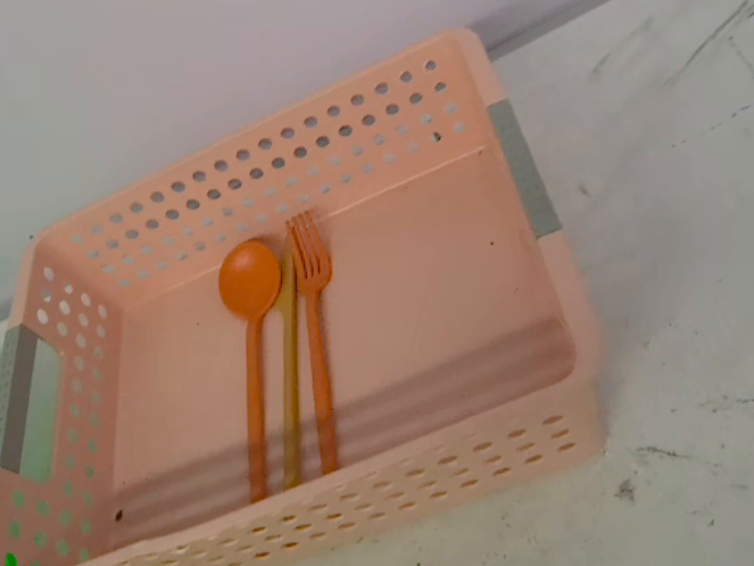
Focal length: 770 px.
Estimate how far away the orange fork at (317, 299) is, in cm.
45.5
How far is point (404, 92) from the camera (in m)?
0.432
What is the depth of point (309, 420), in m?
0.411
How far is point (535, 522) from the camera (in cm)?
33.7
